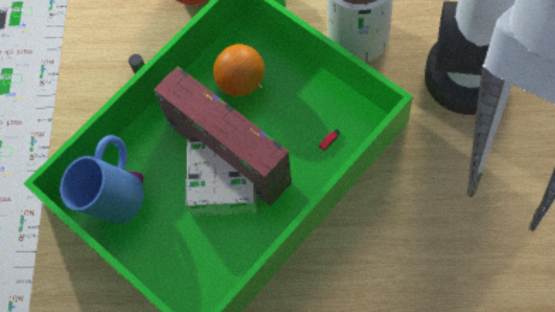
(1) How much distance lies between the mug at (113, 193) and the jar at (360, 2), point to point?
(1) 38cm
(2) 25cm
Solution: 1
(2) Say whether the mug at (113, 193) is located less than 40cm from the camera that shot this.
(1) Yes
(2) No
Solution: 2
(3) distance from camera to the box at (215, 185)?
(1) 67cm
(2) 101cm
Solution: 2
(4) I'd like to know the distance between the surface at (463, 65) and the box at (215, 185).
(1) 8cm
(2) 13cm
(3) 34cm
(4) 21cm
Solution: 3
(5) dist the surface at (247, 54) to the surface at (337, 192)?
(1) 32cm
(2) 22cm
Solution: 2
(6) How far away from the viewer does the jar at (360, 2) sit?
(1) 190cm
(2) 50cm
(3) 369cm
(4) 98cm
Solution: 4
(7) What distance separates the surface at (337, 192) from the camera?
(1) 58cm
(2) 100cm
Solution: 2
